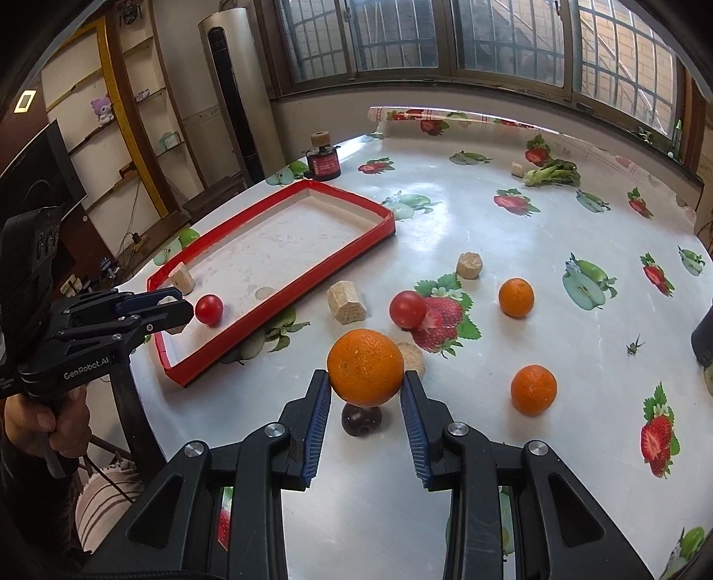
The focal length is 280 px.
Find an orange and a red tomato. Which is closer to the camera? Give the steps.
Orange: pixel (365, 363), depth ~ 10.8 cm
Red tomato: pixel (407, 308), depth ~ 22.1 cm
Comparison: 10.8 < 22.1
Closer: orange
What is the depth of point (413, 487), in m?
0.152
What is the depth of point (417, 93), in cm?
110.6
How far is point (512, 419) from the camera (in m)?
0.170
